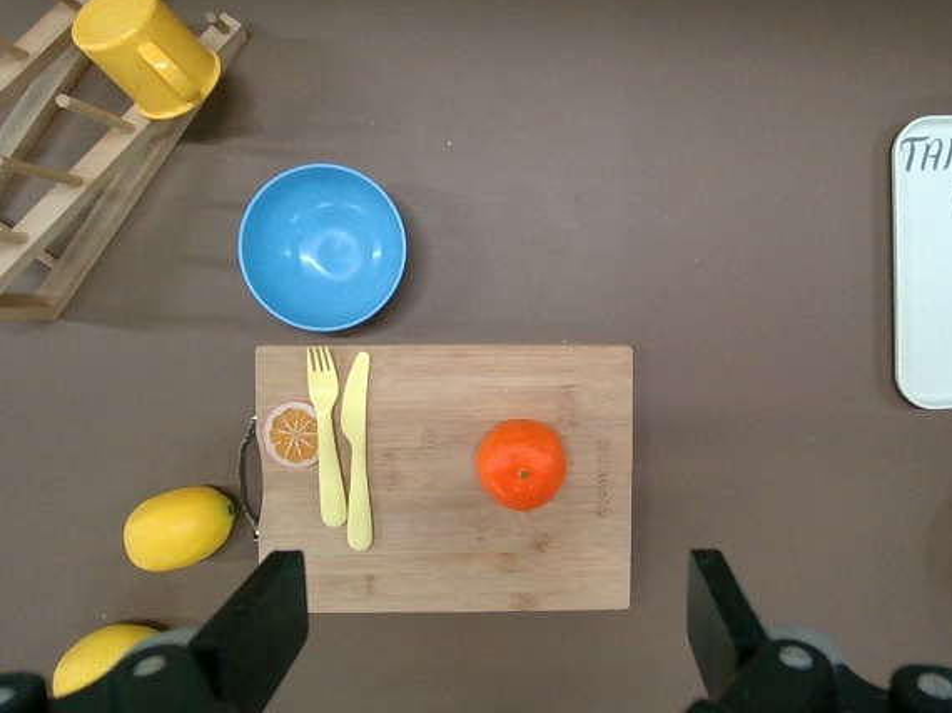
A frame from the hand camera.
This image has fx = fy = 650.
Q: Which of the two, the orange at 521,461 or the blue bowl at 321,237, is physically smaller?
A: the orange
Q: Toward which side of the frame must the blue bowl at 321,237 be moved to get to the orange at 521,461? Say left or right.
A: right
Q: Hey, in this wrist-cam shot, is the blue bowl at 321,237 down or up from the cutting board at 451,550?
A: up
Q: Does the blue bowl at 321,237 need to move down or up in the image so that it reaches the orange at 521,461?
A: down
